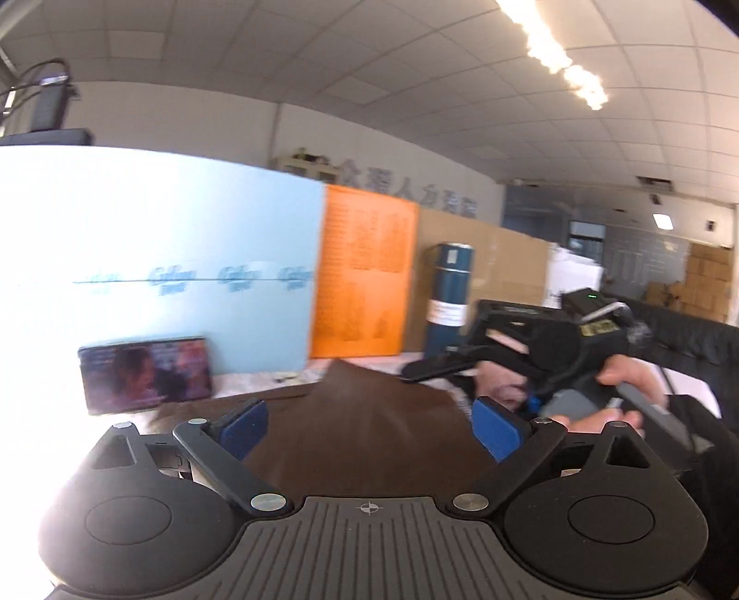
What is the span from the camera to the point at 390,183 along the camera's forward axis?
4564 mm

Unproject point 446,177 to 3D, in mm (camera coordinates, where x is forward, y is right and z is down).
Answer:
(5095, 1197, -2247)

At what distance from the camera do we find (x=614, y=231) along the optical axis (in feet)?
15.991

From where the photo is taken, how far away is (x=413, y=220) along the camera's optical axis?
0.570 m

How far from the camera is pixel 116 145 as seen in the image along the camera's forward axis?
2518 millimetres

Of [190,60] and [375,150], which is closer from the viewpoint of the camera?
[190,60]

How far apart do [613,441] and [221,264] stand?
0.380 metres

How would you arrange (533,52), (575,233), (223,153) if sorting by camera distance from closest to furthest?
(533,52)
(223,153)
(575,233)

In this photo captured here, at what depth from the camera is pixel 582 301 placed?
8.74 inches

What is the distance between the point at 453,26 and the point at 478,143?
2577 millimetres

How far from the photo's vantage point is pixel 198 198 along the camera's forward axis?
31.9cm

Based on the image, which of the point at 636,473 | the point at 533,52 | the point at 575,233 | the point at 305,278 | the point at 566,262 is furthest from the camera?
the point at 575,233

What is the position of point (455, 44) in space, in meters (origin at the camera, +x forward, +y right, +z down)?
(1.929, 0.632, -2.051)

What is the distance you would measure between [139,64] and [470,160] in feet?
15.518

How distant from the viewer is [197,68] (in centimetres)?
238.9

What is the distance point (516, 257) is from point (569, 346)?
1.812 feet

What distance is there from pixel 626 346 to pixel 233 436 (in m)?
0.237

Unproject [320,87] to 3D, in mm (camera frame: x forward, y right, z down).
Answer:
(3012, -530, -2412)

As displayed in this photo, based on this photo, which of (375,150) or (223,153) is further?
(375,150)

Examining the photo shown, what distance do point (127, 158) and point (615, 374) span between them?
446mm

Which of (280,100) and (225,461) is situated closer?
(225,461)

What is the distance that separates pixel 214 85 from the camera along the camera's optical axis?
283.4cm

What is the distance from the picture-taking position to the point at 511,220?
5.929 metres
